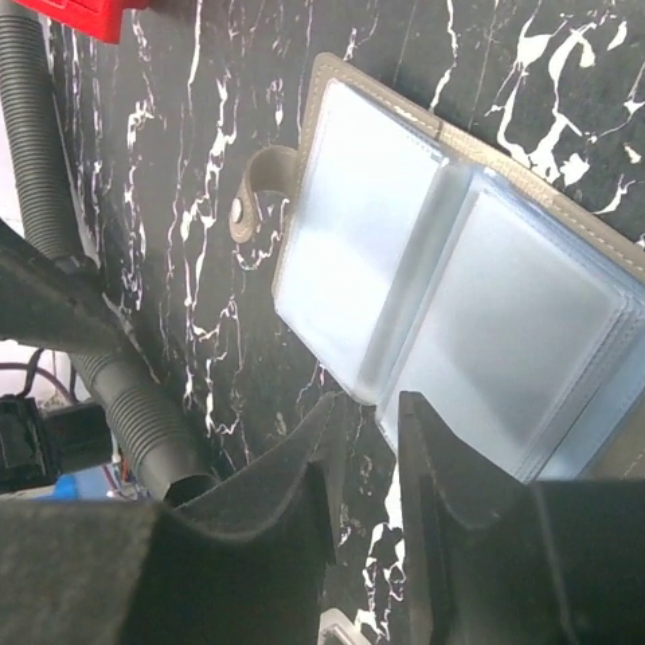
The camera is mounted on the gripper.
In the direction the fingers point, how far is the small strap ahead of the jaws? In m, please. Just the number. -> 0.107
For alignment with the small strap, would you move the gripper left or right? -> left
